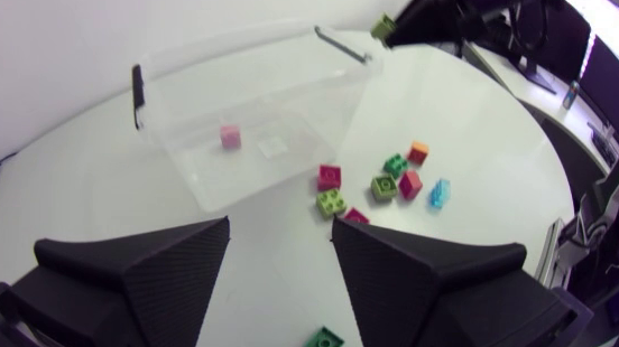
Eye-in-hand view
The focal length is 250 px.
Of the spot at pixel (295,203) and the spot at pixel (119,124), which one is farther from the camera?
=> spot at pixel (119,124)
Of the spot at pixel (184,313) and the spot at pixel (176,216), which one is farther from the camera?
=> spot at pixel (176,216)
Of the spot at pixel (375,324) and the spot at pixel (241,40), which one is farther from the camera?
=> spot at pixel (241,40)
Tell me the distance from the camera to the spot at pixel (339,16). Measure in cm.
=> 79.7
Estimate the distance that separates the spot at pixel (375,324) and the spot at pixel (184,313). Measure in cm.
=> 6.0
